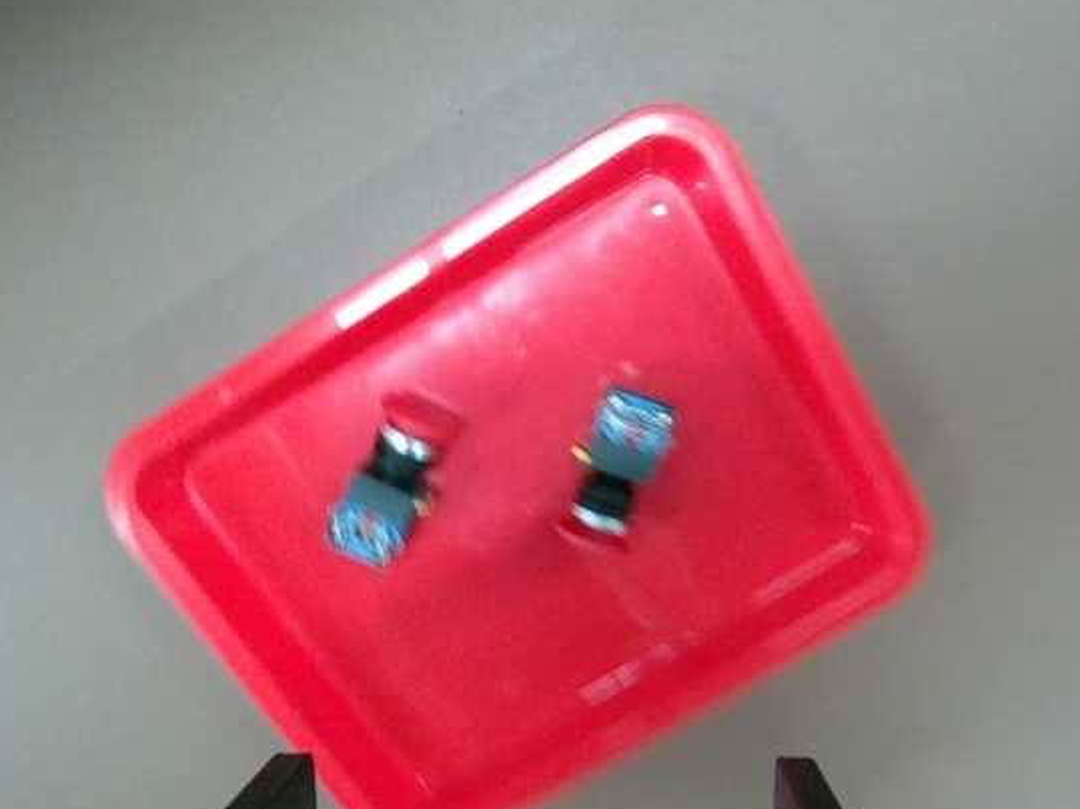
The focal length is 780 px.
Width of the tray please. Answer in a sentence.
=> It measures about 0.331 meters.
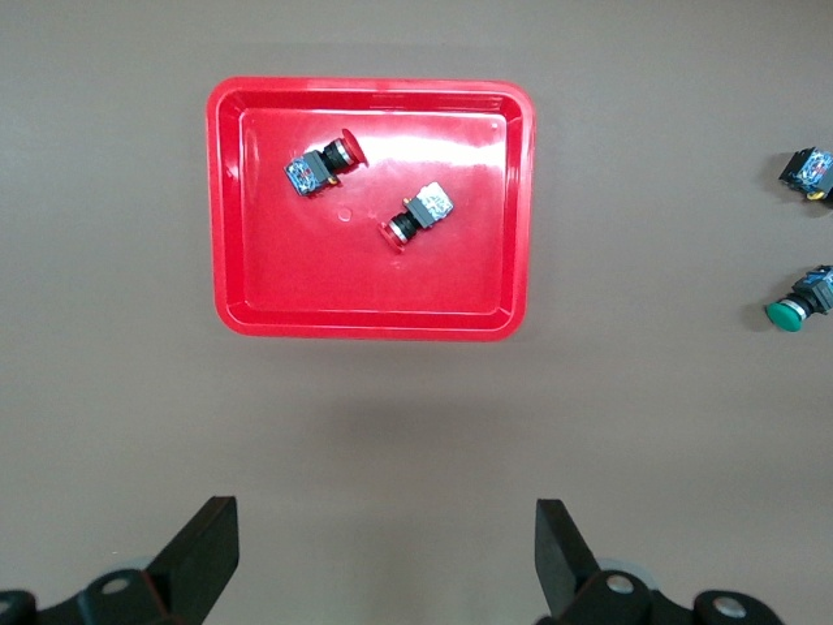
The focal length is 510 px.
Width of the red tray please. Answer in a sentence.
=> It measures about 0.331 meters.
